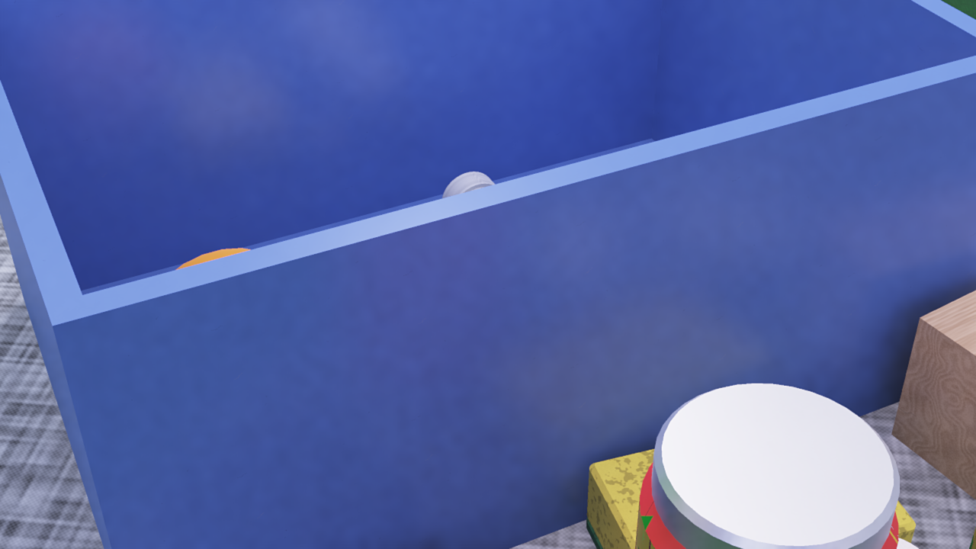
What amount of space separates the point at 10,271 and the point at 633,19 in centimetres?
36.5

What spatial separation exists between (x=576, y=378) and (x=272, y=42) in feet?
0.833

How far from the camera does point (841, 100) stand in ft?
1.581

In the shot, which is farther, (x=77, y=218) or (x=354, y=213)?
(x=354, y=213)

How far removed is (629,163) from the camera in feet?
1.468

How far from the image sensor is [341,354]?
0.434m

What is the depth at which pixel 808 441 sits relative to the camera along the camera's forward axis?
0.361 metres

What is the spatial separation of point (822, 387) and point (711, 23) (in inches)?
8.83

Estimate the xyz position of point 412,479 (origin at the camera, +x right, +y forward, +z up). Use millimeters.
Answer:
(-28, 483, -76)

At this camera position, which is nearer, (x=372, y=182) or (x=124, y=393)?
(x=124, y=393)

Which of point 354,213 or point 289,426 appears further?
point 354,213

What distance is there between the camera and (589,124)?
2.487 ft

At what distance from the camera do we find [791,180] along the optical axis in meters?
0.485

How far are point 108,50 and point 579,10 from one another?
25.3 centimetres

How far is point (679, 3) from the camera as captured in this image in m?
0.716

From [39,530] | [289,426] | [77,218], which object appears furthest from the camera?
[77,218]

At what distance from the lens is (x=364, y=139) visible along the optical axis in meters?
0.694

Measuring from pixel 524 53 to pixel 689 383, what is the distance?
25.5cm

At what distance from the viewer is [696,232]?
1.567 ft

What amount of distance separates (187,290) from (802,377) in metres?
0.281

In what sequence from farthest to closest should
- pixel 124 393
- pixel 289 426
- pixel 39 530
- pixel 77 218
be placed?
1. pixel 77 218
2. pixel 39 530
3. pixel 289 426
4. pixel 124 393

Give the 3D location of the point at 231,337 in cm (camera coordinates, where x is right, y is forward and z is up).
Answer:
(-8.1, 40.9, -2.0)

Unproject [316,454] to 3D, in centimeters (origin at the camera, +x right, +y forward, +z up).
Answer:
(-6.0, 45.3, -6.3)
